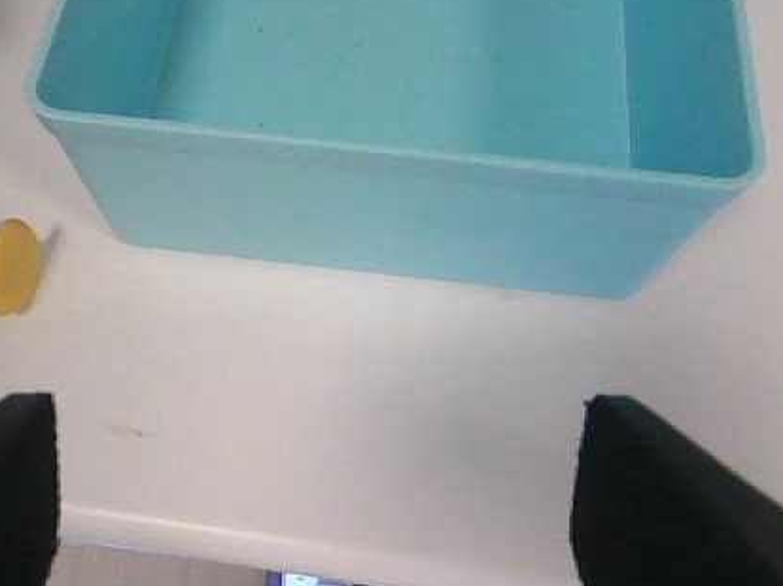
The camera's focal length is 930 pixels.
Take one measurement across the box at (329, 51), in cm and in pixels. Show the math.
Physical size ~ 24.0 cm
Endpoints: (44, 51), (746, 51)
Size in the image = 746 - 44 = 702 px
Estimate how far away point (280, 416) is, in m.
0.364
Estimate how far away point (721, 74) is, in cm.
33.1
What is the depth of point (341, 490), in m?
0.351
